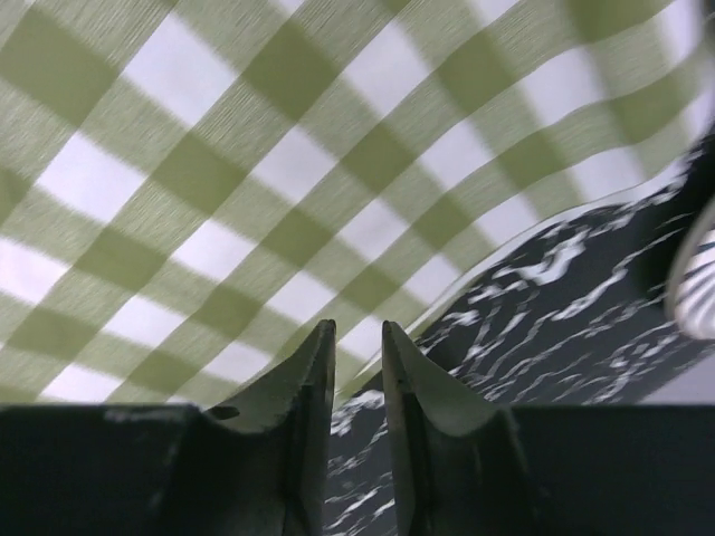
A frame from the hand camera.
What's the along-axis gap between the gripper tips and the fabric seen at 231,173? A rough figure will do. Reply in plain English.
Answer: Looks like 6 centimetres.
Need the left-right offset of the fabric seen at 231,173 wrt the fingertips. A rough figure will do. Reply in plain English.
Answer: Just about 5 centimetres left.
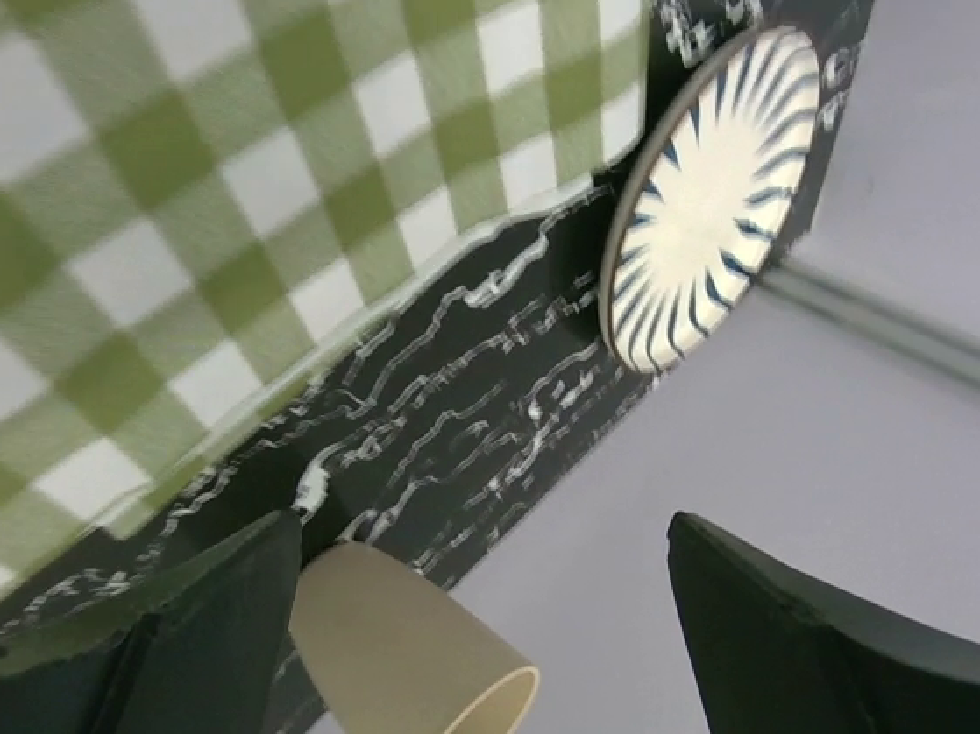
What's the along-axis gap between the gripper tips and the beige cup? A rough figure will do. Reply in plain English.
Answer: Looks like 1 centimetre.
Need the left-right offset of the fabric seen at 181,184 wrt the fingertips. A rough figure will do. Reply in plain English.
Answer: Just about 8 centimetres left.
